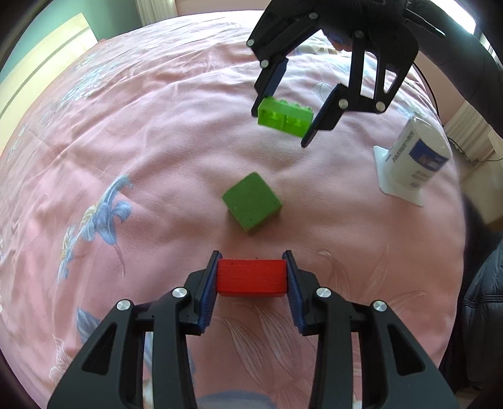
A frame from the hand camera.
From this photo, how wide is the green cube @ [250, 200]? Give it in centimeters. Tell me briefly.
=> Best guess: 2.9 centimeters.
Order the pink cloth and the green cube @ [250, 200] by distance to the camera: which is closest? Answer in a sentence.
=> The closer one is the green cube.
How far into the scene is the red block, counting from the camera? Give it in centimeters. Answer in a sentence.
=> That's 10.1 centimeters.
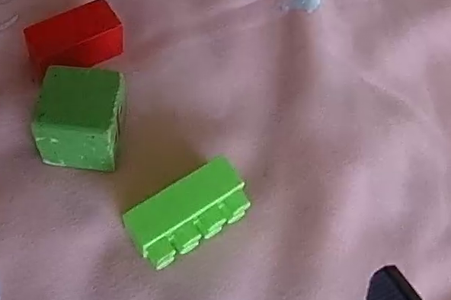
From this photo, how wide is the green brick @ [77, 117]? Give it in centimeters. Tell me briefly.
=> Best guess: 3.2 centimeters.
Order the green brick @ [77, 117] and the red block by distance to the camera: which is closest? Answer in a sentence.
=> The closer one is the green brick.
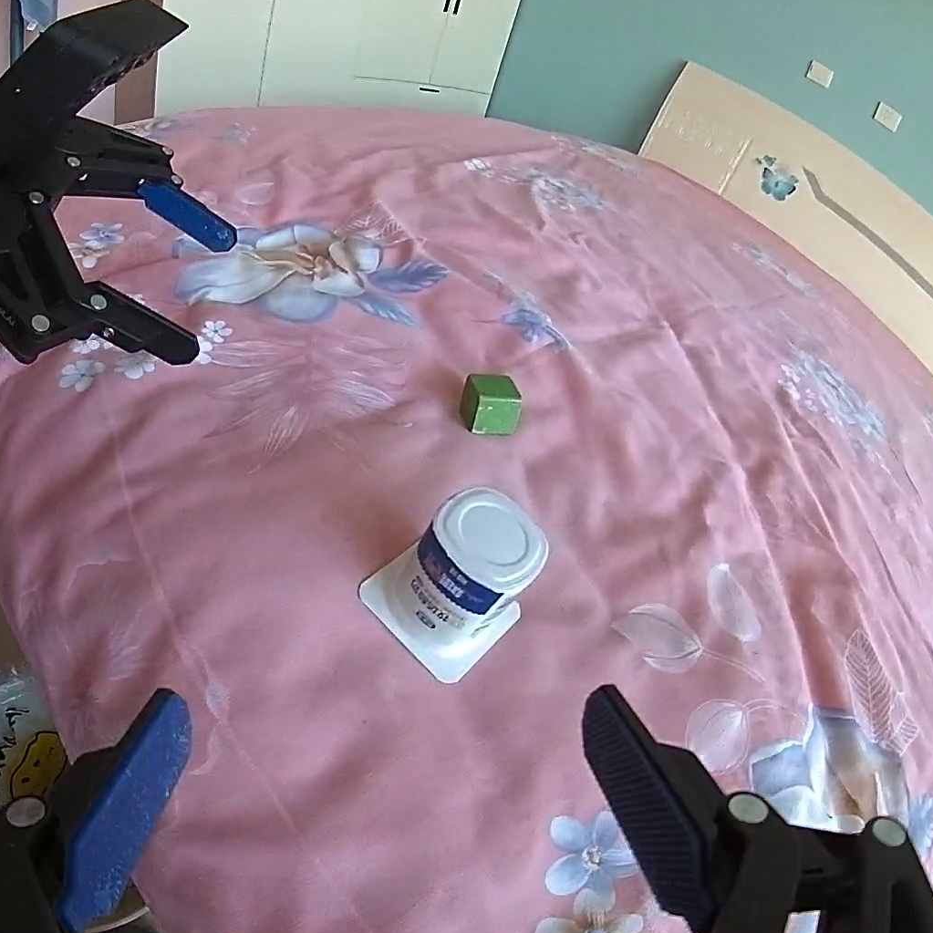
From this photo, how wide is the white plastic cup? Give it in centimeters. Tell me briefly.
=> Best guess: 4.3 centimeters.
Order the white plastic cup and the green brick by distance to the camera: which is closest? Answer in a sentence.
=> The closer one is the white plastic cup.
